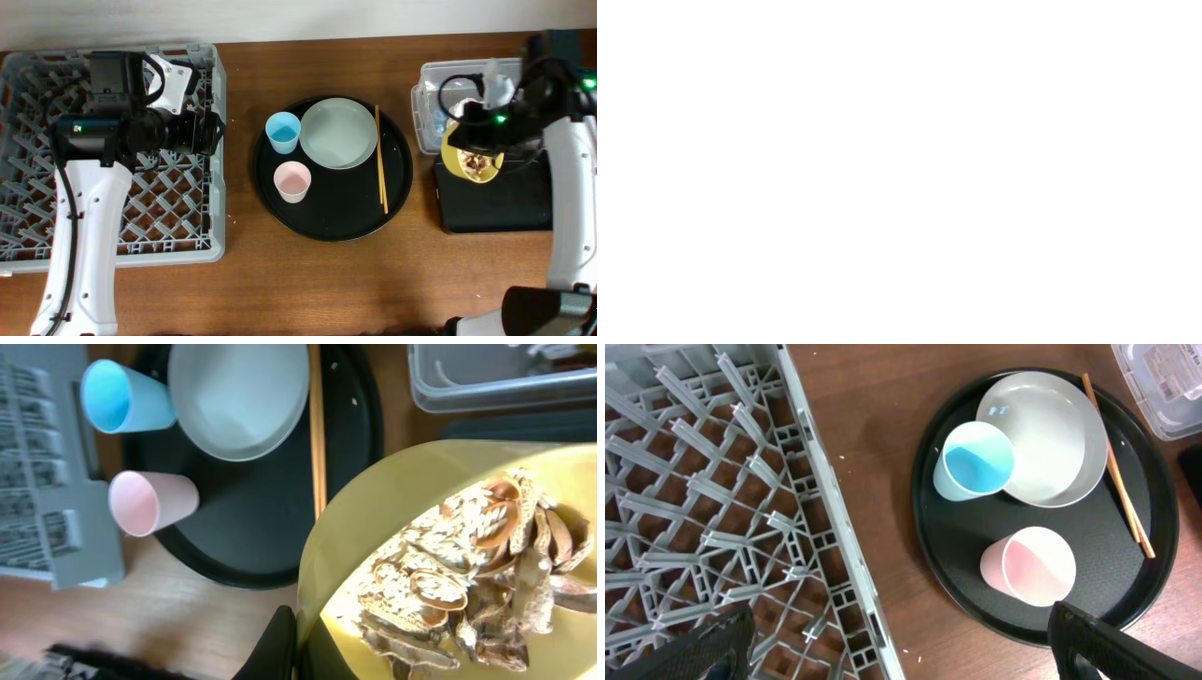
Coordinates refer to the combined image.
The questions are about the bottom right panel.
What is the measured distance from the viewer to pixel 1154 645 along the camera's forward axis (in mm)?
389

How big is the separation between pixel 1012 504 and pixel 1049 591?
13.2 centimetres

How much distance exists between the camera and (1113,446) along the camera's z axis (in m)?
0.43

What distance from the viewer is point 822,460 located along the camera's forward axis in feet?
0.88

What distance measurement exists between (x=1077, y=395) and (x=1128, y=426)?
8.9cm

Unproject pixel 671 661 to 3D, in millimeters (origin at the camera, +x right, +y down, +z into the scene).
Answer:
(-48, 31, 62)

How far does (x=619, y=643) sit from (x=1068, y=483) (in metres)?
0.52

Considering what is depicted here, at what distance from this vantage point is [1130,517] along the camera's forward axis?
0.41 metres

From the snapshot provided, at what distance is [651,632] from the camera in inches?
11.58

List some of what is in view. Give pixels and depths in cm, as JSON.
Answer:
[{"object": "rack", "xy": [708, 484], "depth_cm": 28.2}, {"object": "round tray", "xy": [931, 560], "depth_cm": 35.1}]

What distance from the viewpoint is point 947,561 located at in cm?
36.8

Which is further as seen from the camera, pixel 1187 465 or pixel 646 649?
pixel 1187 465

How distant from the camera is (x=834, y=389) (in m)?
0.39

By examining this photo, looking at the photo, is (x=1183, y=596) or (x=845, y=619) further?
(x=1183, y=596)

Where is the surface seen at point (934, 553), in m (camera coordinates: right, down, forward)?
(0.037, 0.049, 0.368)

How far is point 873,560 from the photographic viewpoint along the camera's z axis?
36.0 centimetres

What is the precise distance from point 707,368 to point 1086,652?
442 millimetres
